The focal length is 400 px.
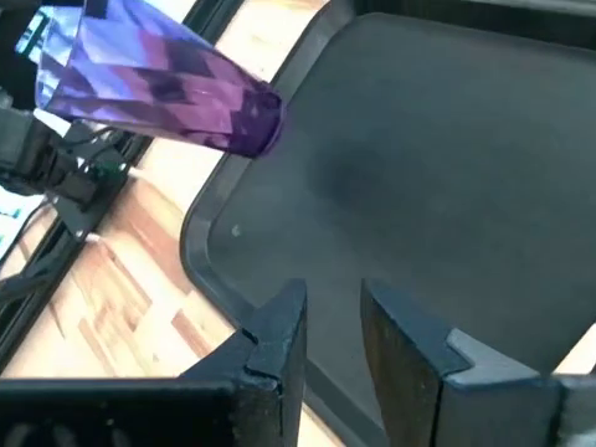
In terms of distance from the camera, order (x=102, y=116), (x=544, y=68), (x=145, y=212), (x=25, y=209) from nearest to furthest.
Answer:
(x=102, y=116) → (x=544, y=68) → (x=145, y=212) → (x=25, y=209)

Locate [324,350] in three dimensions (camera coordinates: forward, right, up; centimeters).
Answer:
(32.7, 2.2, -10.3)

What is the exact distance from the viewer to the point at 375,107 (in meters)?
0.38

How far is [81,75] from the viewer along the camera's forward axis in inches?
8.62

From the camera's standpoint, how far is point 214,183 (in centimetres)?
43.9

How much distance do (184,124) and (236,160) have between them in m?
0.17

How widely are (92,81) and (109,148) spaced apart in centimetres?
37.3

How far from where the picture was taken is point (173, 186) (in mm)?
501

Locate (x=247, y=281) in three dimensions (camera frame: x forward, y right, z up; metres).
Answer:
(0.393, -0.049, -0.056)

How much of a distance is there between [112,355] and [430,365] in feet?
1.58

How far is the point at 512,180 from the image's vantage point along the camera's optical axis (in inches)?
11.60

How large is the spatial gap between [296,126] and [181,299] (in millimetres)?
222

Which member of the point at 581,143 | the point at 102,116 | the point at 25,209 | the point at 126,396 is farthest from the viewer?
the point at 25,209

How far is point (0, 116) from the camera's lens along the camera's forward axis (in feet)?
1.45

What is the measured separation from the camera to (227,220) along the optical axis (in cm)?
43.3

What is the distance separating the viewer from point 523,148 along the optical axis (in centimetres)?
29.8

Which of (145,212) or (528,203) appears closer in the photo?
(528,203)

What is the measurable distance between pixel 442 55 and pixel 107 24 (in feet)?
0.91

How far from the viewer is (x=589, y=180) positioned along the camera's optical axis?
0.881ft

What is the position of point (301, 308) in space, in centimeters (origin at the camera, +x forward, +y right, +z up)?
(8.4, 0.1, -1.8)

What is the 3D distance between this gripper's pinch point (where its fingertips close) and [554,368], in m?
0.21

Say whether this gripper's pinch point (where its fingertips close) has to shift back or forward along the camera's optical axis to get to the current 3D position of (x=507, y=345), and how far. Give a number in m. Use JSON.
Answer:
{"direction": "forward", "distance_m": 0.153}

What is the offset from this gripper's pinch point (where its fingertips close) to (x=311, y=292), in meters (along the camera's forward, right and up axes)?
(0.243, 0.001, -0.041)

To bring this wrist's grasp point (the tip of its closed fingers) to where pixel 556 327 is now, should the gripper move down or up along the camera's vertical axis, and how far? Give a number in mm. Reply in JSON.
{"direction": "down", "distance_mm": 46}

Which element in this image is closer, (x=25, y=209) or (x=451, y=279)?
(x=451, y=279)

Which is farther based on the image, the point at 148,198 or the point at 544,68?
the point at 148,198

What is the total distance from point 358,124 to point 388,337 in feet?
1.07
